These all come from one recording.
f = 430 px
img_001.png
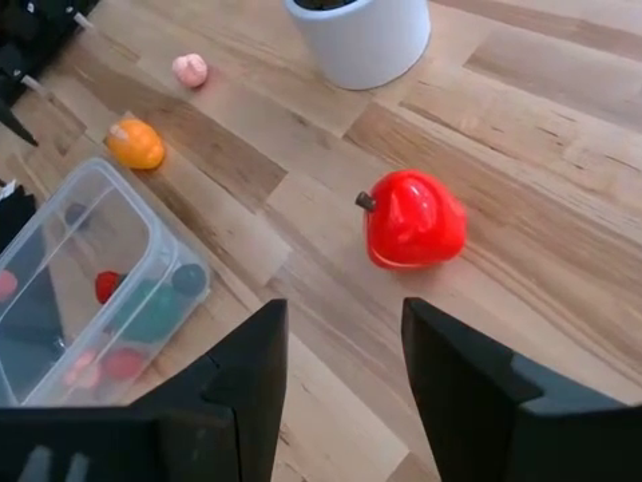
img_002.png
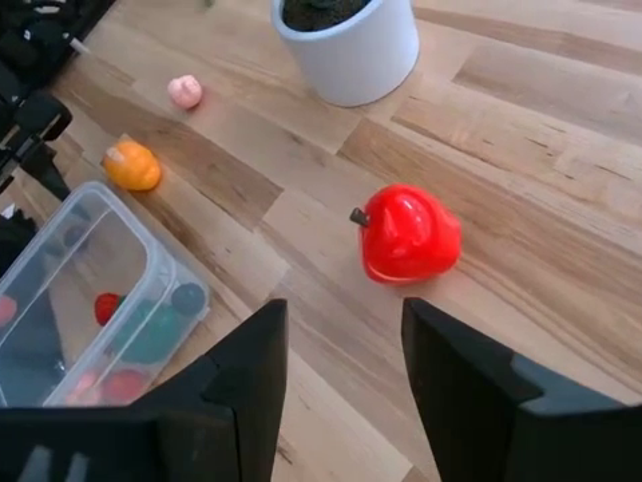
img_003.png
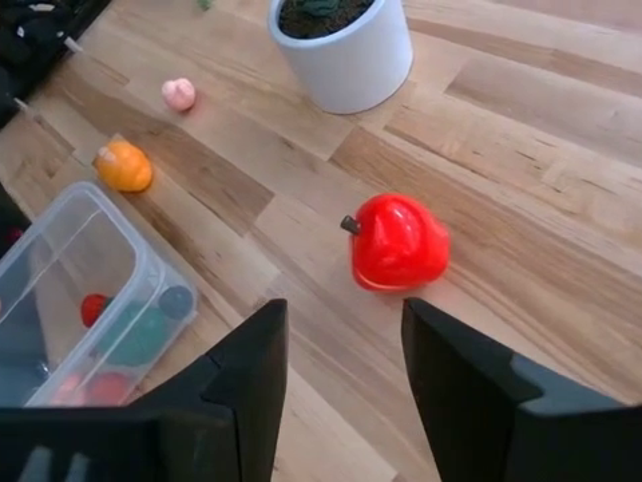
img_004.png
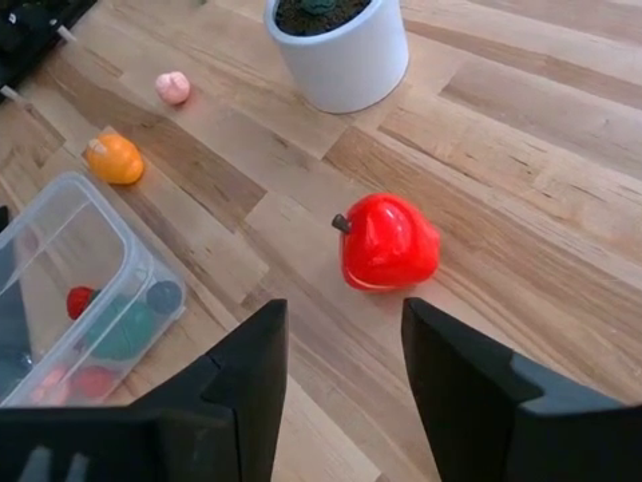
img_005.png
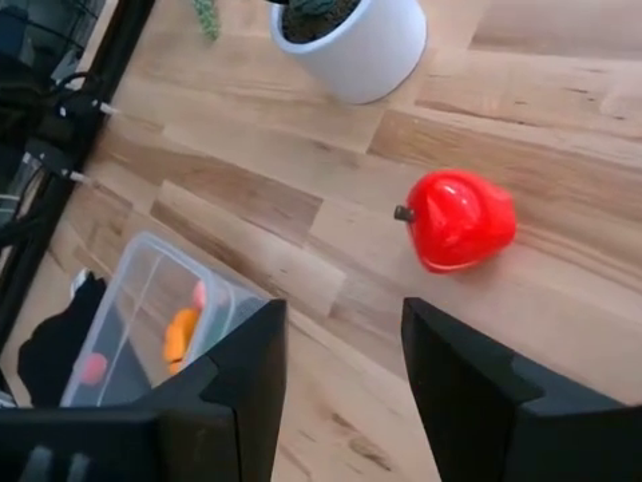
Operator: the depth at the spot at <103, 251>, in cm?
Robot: About 53.8 cm
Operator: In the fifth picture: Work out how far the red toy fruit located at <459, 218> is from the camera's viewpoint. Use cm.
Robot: About 23.0 cm
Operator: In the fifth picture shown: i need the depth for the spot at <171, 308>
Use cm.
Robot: About 42.1 cm
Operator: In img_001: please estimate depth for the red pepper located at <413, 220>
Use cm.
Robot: About 23.6 cm
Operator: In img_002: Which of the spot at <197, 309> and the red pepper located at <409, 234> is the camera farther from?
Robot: The spot at <197, 309>
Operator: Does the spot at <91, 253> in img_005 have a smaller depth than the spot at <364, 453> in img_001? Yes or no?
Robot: No
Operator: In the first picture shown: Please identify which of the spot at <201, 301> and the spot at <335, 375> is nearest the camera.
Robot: The spot at <335, 375>
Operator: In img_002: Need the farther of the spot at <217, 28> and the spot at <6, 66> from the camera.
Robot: The spot at <6, 66>
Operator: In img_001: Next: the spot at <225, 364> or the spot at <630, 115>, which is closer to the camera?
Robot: The spot at <225, 364>
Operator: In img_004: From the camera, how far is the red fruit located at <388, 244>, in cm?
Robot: About 24.0 cm
